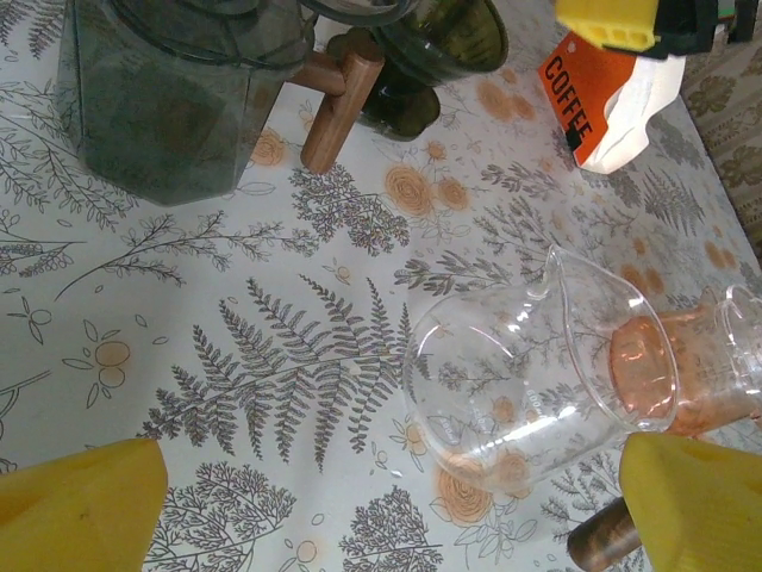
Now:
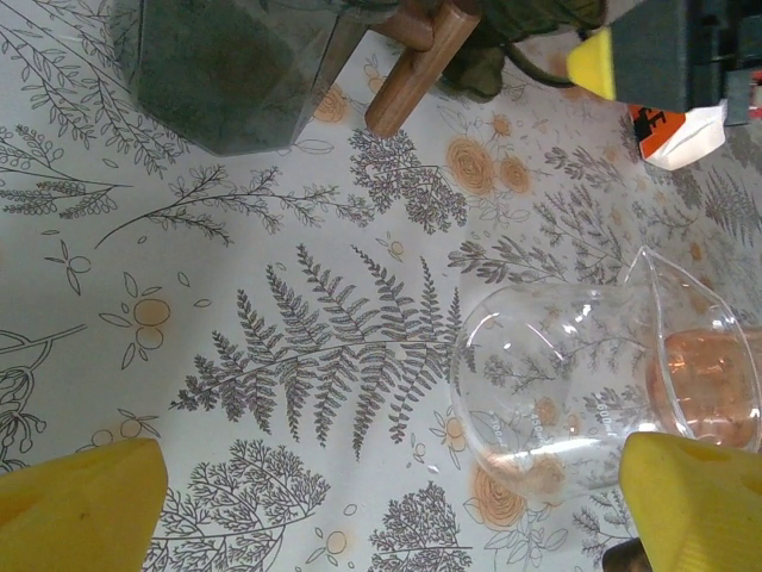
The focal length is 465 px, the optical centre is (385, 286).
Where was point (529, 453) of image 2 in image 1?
[491, 450]
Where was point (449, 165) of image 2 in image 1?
[388, 191]
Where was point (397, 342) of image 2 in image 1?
[350, 359]
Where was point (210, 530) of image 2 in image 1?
[181, 551]
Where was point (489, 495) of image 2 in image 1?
[455, 493]
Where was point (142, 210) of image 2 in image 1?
[97, 262]
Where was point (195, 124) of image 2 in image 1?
[141, 180]
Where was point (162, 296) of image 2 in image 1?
[121, 338]
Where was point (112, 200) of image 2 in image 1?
[68, 256]
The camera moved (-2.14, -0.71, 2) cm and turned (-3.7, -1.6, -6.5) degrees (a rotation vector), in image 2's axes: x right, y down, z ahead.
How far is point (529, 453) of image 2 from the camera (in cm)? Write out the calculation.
Same point in image 1: (491, 450)
Lens distortion: small
Without the rotation = (491, 450) rotated by (3.7, 1.6, 6.5) degrees = (485, 429)
Parallax in x = 485 − 529 = -44 px
Pixels from centre = 485 − 385 = 100 px
Depth = (focal length × move right − pixels from centre × move ahead) ÷ parallax = (465 × (-2.14) − 100 × 2) ÷ (-44) = (-995.1 − 200) ÷ (-44) = -1195.1 ÷ (-44) = 27.2 cm
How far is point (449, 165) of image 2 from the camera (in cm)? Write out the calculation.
Same point in image 1: (388, 191)
Lens distortion: small
Without the rotation = (388, 191) rotated by (3.7, 1.6, 6.5) degrees = (414, 161)
Parallax in x = 414 − 449 = -35 px
Pixels from centre = 414 − 385 = 29 px
Depth = (focal length × move right − pixels from centre × move ahead) ÷ parallax = (465 × (-2.14) − 29 × 2) ÷ (-35) = (-995.1 − 58) ÷ (-35) = -1053.1 ÷ (-35) = 30.1 cm
